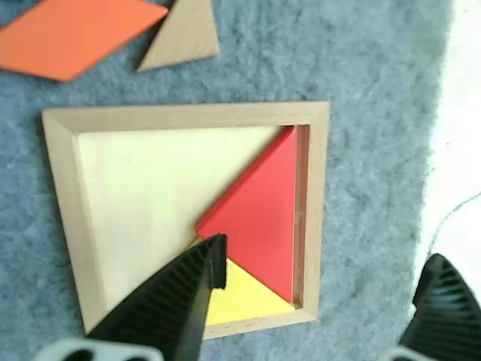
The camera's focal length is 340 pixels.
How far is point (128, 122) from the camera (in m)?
0.138
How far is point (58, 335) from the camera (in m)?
0.162
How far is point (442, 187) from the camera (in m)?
0.197
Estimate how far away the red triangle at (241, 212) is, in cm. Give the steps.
Actual size ~ 4.3 cm
Edge pixels: (206, 211), (293, 214)
Size in the image = sqrt((293 - 206)**2 + (214 - 211)**2) = 87 px
Distance from the camera = focal length * actual size / size in the image = 340 * 4.3 / 87 = 16.8 cm
